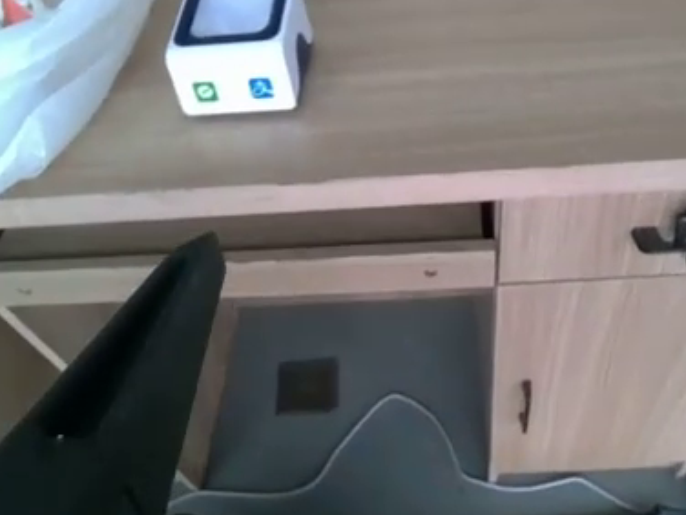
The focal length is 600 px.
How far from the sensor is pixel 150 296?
10.3 centimetres

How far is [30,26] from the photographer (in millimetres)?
472

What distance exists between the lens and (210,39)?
43.6 centimetres

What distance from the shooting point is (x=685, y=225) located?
1.410 feet

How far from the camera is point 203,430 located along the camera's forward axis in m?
1.049

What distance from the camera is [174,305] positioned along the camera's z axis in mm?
102

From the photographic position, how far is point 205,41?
0.436m

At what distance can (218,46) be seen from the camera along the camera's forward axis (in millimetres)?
430
